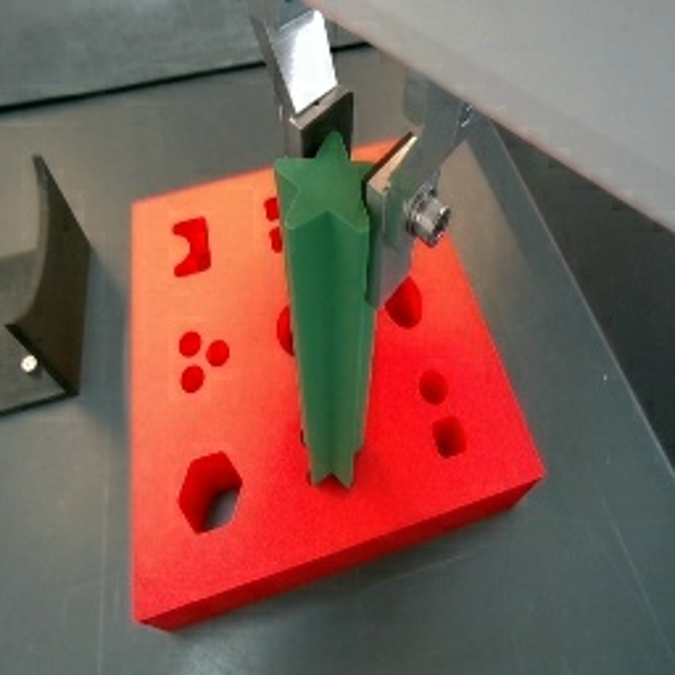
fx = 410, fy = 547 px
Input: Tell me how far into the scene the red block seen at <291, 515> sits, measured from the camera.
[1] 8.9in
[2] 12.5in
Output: 1
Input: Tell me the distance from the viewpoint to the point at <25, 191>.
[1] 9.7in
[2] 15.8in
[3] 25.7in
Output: 2
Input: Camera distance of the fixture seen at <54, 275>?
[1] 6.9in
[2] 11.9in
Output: 2
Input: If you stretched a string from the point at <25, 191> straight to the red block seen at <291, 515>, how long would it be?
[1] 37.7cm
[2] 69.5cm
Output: 1
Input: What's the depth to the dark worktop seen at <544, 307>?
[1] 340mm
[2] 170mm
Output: 1
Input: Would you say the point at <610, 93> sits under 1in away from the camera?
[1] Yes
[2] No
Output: 2
